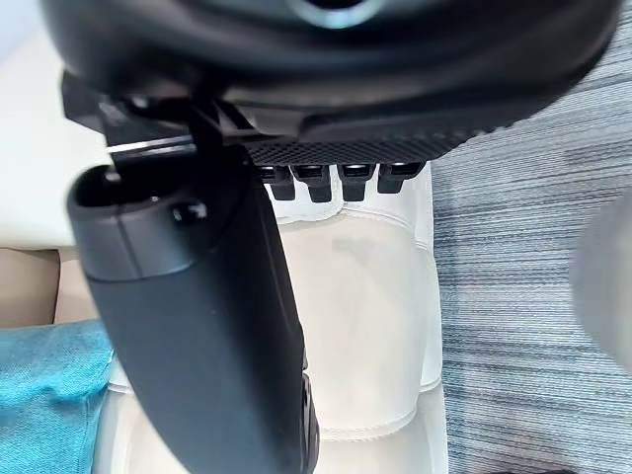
Question: Estimate depth: point (538, 65). [centimeters]
Answer: 4.4 centimeters

Question: Point (531, 397) — depth? [centimeters]
Answer: 49.3 centimeters

Question: Camera distance of point (589, 392)? [centimeters]
Answer: 46.0 centimeters

Question: From the camera, how far is point (530, 188)? [centimeters]
Answer: 52.2 centimeters

Question: Point (206, 453) and point (34, 420): which of them is farther from the lens?
Answer: Point (34, 420)

Question: In this photo, does point (409, 438) lie less than 50 centimeters from the point the shot was taken from? Reply YES or NO.
Answer: YES

Question: Any idea how far point (538, 65) is from point (206, 453)? [centimeters]
Answer: 9.6 centimeters

